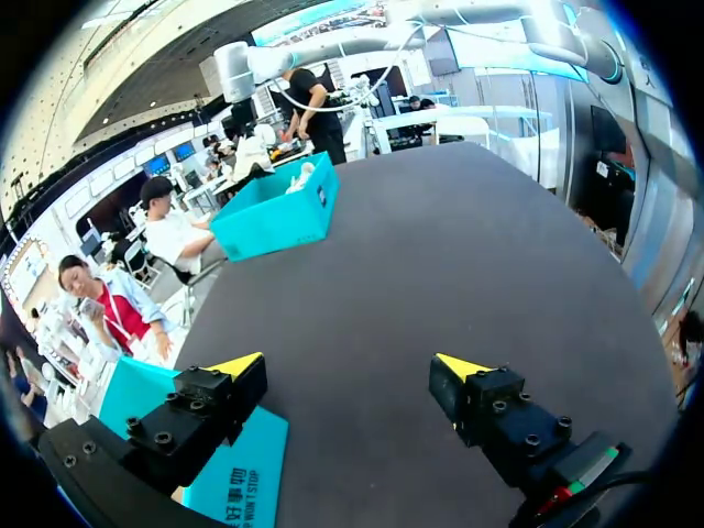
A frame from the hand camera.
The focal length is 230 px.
What is the distance between the camera and the shoebox at [276, 215]? [metres] A rough figure will do. Answer in a sentence. -> It's roughly 0.52 m from the lens.
what is distance of pixel [185, 270] to the camera
[metres] A rough figure will do. Answer in a sentence. -> I'd estimate 1.32 m.
Of pixel [231, 243] and pixel [442, 290], which lies nearer to the camera? Answer in a sentence. -> The nearer one is pixel [442, 290].
Is pixel [389, 381] nearer to the camera than pixel [373, 448], or the other way round? Answer in a sentence. -> The nearer one is pixel [373, 448].
Quick sanity check: pixel [373, 358] more than 0.7 m out from the camera? -> nope
At what distance from the camera does pixel [428, 345] appear? [metres] A rough figure will do. Tell me briefly. -> 0.29 m or so.
